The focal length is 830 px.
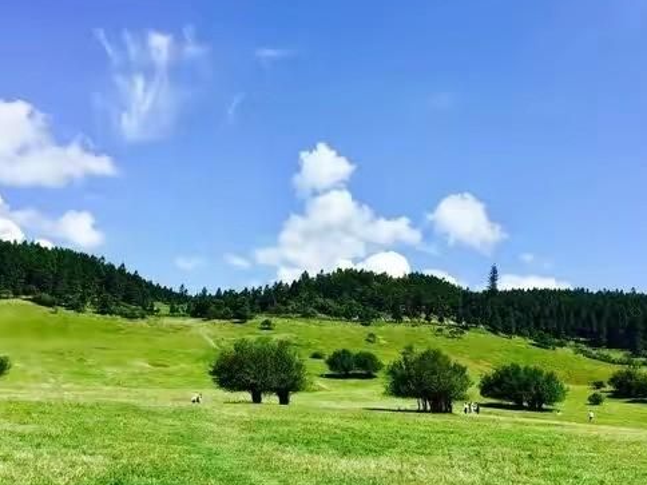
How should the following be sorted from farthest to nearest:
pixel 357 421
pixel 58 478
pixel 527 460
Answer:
1. pixel 357 421
2. pixel 527 460
3. pixel 58 478

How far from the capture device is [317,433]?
5438 cm

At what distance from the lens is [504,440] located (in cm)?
5778

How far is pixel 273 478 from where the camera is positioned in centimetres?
3281

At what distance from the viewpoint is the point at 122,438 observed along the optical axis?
145 feet

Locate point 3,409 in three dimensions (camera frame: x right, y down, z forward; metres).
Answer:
(-21.93, 11.46, 57.12)

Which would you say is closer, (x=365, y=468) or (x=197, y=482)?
(x=197, y=482)

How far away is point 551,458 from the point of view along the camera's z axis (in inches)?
1824

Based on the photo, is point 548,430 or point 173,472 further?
point 548,430

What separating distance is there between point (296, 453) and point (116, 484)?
14.9 meters

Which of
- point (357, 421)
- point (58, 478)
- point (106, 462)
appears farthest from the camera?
point (357, 421)

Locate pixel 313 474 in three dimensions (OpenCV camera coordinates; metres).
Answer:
(-0.41, 9.69, 34.40)

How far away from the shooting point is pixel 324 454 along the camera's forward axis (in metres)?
42.4

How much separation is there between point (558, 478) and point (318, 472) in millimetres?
11224

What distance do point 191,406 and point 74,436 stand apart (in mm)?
34637

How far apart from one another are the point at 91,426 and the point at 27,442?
10.3m

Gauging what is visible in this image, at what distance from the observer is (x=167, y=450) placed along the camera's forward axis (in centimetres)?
3970

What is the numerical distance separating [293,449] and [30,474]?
17543 mm

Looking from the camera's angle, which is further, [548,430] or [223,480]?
[548,430]

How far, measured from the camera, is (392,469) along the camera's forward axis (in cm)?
3738

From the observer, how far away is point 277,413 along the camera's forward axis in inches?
2978

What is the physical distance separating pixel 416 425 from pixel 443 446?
59.5 ft

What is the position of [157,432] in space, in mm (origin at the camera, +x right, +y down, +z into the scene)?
(-9990, 11414, 49870)
